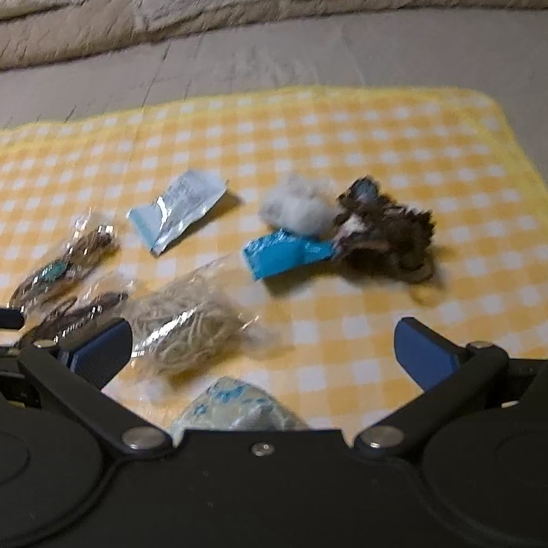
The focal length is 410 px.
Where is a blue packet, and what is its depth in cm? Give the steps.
Pixel: (283, 251)
Edges: (246, 262), (317, 240)
Size in the image = √((317 − 246)² + (262 − 240)²) = 74 px
Actual size ≈ 5.9 cm
Depth = focal length × actual size ÷ size in the image = 410 × 5.9 ÷ 74 = 32.7 cm
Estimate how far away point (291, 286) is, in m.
0.315
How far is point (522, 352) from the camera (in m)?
0.247
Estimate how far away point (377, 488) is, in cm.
4.5
